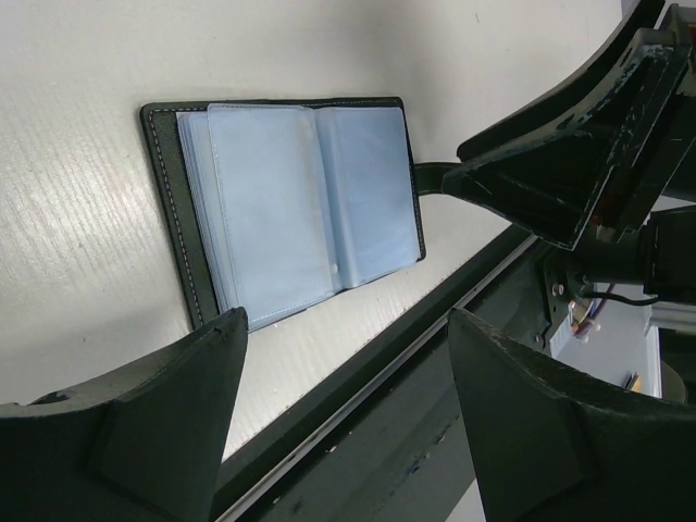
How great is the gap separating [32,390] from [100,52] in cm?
12.1

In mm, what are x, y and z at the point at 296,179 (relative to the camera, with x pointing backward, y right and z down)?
(-204, -26, -42)

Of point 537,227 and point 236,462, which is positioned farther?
point 537,227

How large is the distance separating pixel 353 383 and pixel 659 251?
12.45 inches

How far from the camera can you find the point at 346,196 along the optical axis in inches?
8.94

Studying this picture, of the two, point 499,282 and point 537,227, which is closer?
point 537,227

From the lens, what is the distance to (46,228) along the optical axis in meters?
0.144

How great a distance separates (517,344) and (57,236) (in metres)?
0.152

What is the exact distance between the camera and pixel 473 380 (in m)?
0.119

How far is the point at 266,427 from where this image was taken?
21.3cm

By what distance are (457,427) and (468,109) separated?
0.241 metres

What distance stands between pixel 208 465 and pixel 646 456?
98 mm

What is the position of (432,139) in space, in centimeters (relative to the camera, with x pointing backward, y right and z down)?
(-29.0, 5.6, -8.7)

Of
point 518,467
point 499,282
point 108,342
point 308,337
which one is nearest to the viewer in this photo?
point 518,467

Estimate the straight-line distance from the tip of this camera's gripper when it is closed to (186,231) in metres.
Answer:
0.077

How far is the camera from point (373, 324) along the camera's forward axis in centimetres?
26.2

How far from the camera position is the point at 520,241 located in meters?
0.402

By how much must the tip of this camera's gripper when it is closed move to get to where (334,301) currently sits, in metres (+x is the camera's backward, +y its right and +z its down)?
(-0.089, -0.007, 0.002)

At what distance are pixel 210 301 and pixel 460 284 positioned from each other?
208 millimetres

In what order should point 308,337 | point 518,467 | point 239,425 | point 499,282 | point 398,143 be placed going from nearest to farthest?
1. point 518,467
2. point 239,425
3. point 308,337
4. point 398,143
5. point 499,282

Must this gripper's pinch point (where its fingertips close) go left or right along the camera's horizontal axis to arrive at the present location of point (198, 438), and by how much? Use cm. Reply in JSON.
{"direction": "left", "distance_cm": 3.5}

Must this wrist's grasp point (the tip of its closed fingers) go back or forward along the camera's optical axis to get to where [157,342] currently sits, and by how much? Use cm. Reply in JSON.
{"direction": "forward", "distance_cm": 2.3}

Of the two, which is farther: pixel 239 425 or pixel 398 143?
pixel 398 143

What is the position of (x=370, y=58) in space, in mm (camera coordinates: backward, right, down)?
(-245, 12, -121)

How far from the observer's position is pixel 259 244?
0.194 m

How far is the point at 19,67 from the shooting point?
0.137 m

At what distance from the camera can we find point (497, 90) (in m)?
0.349
